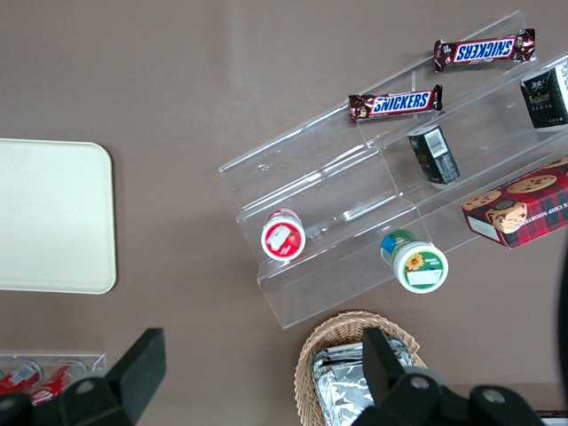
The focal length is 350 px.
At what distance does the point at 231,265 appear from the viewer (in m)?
0.589

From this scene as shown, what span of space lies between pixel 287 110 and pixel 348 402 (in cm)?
44.8

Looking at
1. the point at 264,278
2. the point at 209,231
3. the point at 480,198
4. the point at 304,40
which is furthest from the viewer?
the point at 209,231

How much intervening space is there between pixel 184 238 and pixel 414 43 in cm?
46.7

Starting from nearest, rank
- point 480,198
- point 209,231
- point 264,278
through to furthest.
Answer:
point 480,198 < point 264,278 < point 209,231

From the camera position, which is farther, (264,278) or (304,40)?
(304,40)

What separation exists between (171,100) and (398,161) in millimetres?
363

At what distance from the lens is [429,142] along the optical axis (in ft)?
1.390

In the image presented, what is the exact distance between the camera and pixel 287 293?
537 millimetres

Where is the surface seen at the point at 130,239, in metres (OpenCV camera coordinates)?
(-0.263, 0.048, 0.586)

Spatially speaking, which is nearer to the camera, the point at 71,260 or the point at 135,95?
the point at 135,95

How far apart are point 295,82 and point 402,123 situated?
17.3 cm

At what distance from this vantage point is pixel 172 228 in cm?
57.9

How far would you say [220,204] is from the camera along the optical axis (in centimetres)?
56.9

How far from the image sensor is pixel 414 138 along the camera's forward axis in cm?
45.1

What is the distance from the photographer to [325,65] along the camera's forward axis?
52.9 cm

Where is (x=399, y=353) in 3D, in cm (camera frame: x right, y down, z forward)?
(17.4, 22.6, 55.7)

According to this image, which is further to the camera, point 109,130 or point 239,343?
point 239,343

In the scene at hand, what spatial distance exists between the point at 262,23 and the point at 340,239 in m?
0.345

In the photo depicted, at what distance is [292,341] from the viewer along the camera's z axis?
0.611m

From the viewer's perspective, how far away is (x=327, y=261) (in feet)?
1.866

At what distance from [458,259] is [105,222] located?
0.581 m

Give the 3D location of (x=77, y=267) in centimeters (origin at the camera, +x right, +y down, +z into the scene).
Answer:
(-35.7, 9.7, 59.8)
